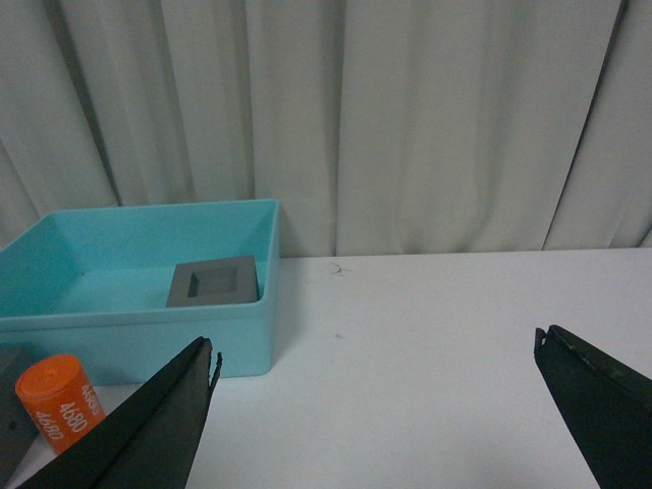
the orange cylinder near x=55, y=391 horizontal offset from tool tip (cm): 22 left
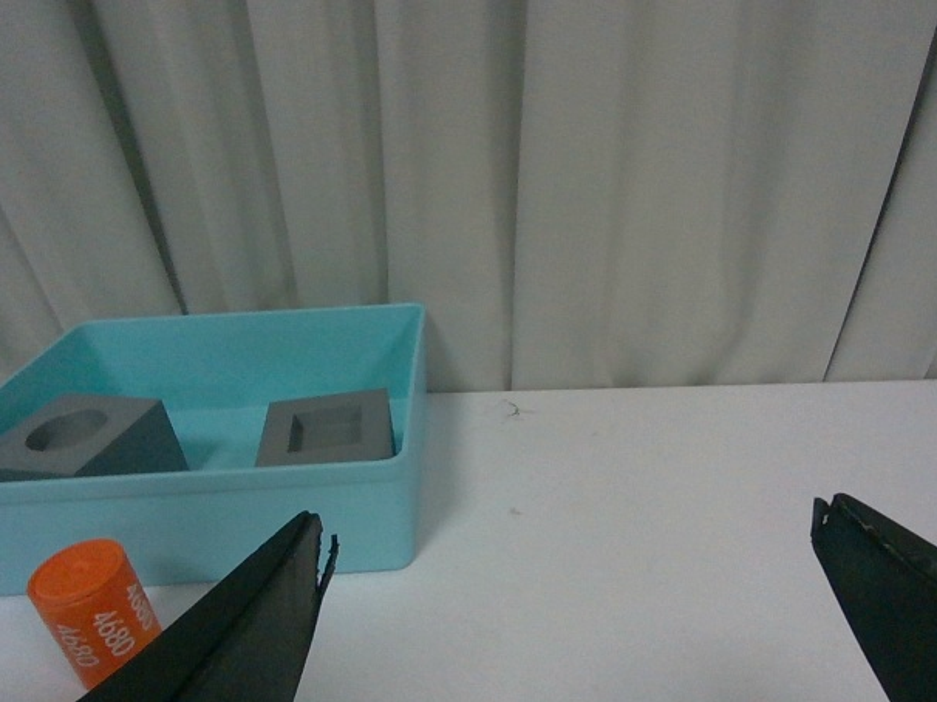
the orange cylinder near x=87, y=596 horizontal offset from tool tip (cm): 22 left
